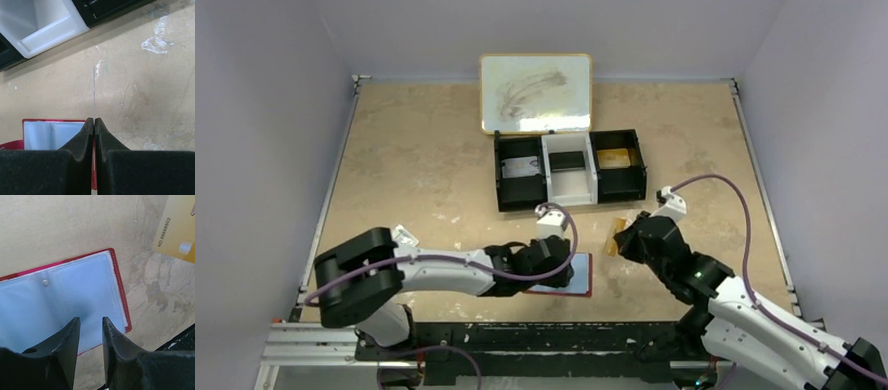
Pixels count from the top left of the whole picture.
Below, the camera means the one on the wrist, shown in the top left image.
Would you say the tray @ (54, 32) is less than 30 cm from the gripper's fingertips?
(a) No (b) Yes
b

